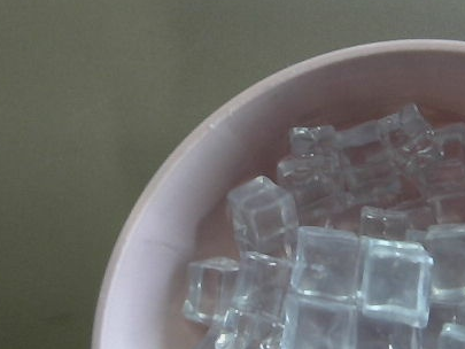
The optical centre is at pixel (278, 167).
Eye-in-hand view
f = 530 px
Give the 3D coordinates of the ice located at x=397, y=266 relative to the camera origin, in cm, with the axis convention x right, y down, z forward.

4.2, 3.5, 18.8

